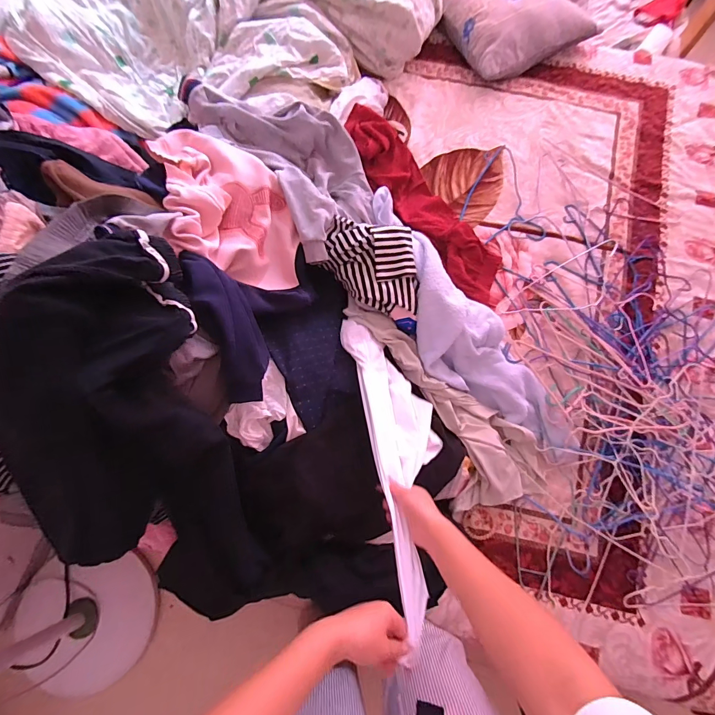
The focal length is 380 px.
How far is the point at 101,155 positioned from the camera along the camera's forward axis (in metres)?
0.889

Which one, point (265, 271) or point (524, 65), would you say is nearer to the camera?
point (265, 271)

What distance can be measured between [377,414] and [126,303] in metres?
0.442

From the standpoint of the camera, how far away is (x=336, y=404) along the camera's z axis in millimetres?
782

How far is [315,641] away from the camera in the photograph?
41.1cm

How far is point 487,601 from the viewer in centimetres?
39.4

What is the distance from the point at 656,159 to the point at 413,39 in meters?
0.812

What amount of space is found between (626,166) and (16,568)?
7.088ft

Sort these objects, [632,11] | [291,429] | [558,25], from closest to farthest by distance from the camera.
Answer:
[291,429], [558,25], [632,11]

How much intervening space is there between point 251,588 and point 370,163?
989 mm

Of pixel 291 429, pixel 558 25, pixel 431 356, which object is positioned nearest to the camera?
pixel 291 429

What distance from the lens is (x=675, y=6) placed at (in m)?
1.340

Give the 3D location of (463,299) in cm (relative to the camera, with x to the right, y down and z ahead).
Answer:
(24.5, -13.4, 87.9)

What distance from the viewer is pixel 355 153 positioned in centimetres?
94.8

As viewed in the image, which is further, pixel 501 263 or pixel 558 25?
pixel 558 25

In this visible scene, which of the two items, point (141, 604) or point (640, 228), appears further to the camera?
point (141, 604)

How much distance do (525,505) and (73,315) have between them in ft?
2.924

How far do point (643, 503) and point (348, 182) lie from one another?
0.982 meters

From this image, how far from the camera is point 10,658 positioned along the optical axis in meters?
1.178

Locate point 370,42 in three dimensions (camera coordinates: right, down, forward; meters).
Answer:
(0.039, -0.904, 1.094)

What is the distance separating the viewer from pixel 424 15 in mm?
1131

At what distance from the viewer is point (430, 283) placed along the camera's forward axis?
845 mm

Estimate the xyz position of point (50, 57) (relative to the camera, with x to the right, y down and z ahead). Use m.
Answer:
(-0.782, -0.764, 0.970)
